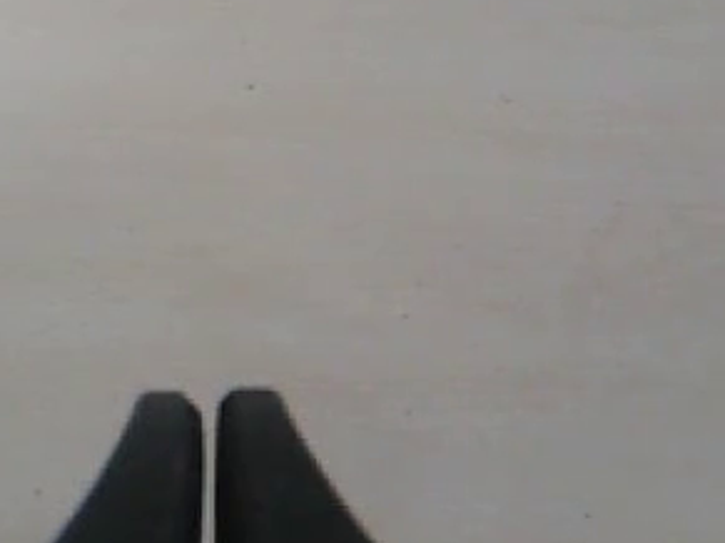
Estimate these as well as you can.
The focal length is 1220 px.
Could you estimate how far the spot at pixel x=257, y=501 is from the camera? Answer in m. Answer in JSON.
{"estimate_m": 0.096}

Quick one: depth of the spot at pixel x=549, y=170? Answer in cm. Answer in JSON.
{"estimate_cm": 45.8}

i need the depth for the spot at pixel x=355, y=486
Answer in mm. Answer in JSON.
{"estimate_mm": 343}

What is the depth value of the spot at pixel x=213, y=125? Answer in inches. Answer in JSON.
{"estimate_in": 18.5}

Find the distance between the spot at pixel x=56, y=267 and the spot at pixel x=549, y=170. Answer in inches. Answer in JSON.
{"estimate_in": 7.2}

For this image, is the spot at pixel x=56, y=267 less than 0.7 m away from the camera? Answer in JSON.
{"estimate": true}

